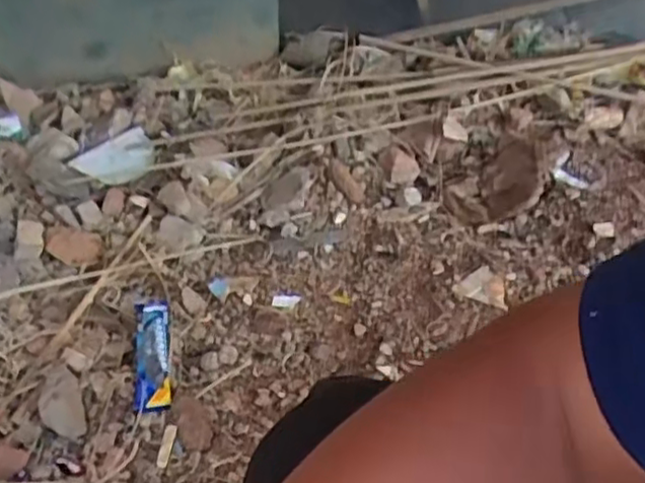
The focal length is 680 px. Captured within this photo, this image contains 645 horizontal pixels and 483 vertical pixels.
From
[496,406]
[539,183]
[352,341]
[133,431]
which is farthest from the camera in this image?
[539,183]

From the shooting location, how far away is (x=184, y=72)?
62.41 inches

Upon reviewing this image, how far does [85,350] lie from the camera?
0.993 metres

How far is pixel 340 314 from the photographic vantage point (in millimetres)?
1026

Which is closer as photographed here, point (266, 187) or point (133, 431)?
point (133, 431)

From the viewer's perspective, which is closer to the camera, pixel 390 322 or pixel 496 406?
pixel 496 406

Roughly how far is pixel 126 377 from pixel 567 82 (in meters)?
0.947

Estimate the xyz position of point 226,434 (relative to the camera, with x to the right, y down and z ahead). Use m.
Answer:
(-0.125, 0.251, 0.888)

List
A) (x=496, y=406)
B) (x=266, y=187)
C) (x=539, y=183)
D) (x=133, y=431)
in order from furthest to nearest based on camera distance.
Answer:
(x=266, y=187) → (x=539, y=183) → (x=133, y=431) → (x=496, y=406)

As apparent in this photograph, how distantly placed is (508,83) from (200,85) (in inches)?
26.82

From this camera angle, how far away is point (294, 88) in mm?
1496

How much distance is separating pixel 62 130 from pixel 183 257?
1.727 ft

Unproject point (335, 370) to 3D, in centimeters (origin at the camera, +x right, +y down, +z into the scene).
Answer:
(1.8, 17.9, 94.5)

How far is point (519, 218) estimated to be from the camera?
1.108 meters

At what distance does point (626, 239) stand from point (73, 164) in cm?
101.3

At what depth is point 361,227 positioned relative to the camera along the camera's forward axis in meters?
1.170

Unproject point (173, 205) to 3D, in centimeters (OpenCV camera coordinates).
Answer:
(-26.2, -6.3, 120.4)

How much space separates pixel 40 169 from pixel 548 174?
930 mm

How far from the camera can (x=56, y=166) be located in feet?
4.297

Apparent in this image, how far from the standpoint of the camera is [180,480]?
84.7cm

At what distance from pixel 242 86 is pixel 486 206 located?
2.180 feet

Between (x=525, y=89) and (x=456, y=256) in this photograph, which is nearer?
(x=456, y=256)

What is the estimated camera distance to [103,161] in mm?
1357
